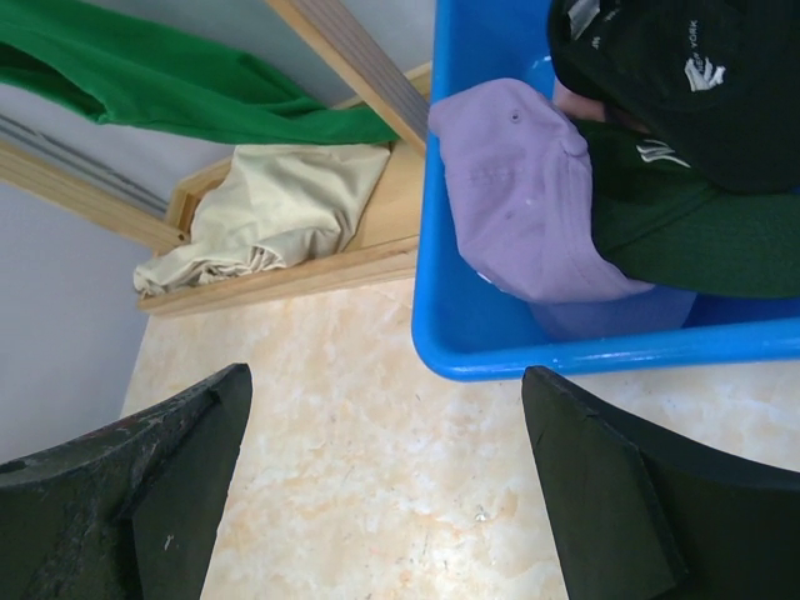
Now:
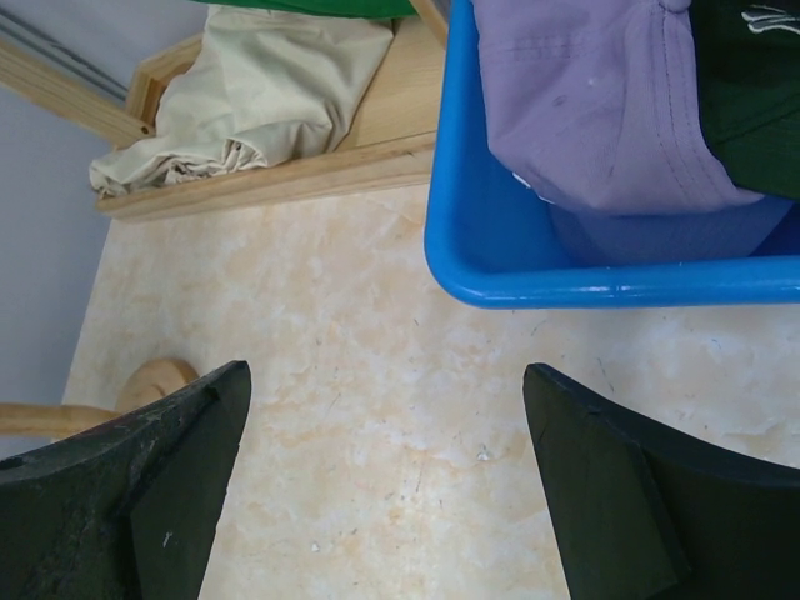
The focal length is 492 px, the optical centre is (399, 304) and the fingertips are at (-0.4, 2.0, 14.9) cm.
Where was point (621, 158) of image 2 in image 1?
[546, 261]
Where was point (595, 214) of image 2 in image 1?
[539, 303]
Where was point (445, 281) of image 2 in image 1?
[428, 360]
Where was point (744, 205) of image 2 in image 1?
[642, 293]
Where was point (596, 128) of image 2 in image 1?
[530, 238]
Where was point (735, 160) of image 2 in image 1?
[629, 260]
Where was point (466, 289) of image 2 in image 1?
[446, 366]
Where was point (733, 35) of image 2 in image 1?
[630, 164]
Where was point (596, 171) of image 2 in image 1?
[532, 271]
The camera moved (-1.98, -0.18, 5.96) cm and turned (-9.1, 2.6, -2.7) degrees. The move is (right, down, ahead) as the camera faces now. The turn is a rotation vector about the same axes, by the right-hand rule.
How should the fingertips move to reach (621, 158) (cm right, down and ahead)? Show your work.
Match in image 1: (546, 261)
Lens distortion: small
Corrected for the turn = (546, 261) rotated by (9.1, -2.6, 2.7) degrees = (529, 188)
Disparity in x = 529 - 621 = -92 px
Pixels from centre = 529 - 399 = 130 px
Depth = (focal length * move right - pixels from centre * move ahead) / disparity = (492 * (-1.98) - 130 * 5.96) / (-92) = (-974.16 - 774.8) / (-92) = -1748.96 / (-92) = 19.0 cm
Right of the camera = (x - centre x) * depth / focal length = (621 - 399) * 19.0 / 492 = 8.6 cm
Down from the camera = (y - centre y) * depth / focal length = (158 - 304) * 19.0 / 492 = -5.6 cm
Offset = (right, down, depth) - fingertips = (8.6, -5.6, 19.0) - (-0.4, 2.0, 14.9) = (9.0, -7.6, 4.1) cm
Between the fingers? no
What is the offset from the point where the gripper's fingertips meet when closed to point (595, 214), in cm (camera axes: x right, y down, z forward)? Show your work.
Match in image 1: (539, 303)
Lens distortion: small
Corrected for the turn = (539, 303) rotated by (9.1, -2.6, 2.7) degrees = (518, 231)
Disparity in x = 518 - 595 = -77 px
Pixels from centre = 518 - 399 = 119 px
Depth = (focal length * move right - pixels from centre * move ahead) / disparity = (492 * (-1.98) - 119 * 5.96) / (-77) = (-974.16 - 709.24) / (-77) = -1683.4 / (-77) = 21.9 cm
Right of the camera = (x - centre x) * depth / focal length = (595 - 399) * 21.9 / 492 = 8.7 cm
Down from the camera = (y - centre y) * depth / focal length = (214 - 304) * 21.9 / 492 = -4.0 cm
Offset = (right, down, depth) - fingertips = (8.7, -4.0, 21.9) - (-0.4, 2.0, 14.9) = (9.1, -6.0, 7.0) cm
Between the fingers? no
